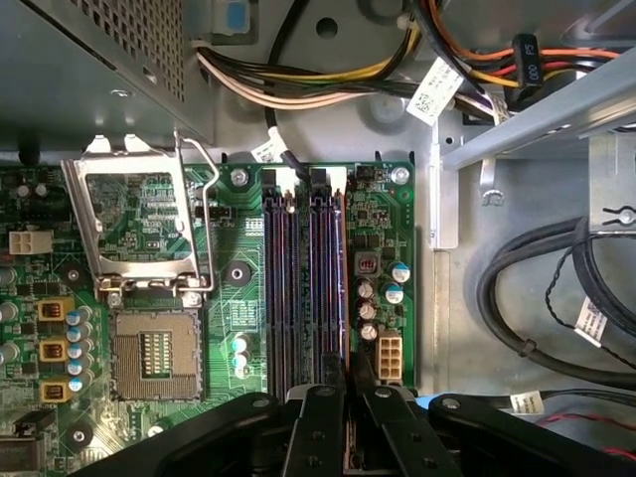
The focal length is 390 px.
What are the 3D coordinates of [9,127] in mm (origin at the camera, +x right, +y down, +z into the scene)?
(-115, -43, 145)

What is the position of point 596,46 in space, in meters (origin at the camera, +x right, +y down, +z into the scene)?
(0.117, -0.083, 0.163)

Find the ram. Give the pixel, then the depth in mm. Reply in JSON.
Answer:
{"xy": [343, 288], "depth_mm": 165}

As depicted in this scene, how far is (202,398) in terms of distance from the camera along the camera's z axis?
17.9cm

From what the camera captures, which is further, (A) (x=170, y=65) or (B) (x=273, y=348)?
(B) (x=273, y=348)

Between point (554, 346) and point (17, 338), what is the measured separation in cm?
25.6

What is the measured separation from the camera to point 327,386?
0.405 feet

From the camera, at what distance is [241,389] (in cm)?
18.1

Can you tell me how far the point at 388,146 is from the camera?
0.612 ft

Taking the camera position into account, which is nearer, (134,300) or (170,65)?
(170,65)

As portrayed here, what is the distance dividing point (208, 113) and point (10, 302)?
0.411 ft

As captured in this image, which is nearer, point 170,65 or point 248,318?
point 170,65

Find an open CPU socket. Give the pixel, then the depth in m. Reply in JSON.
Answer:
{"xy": [150, 348], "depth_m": 0.179}

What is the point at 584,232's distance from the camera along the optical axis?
164mm

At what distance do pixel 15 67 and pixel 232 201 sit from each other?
0.09 meters

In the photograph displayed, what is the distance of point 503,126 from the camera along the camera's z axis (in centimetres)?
12.1

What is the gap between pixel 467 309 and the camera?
7.64 inches

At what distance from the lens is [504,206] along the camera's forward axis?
19.1cm

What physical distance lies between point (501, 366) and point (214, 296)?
0.14m
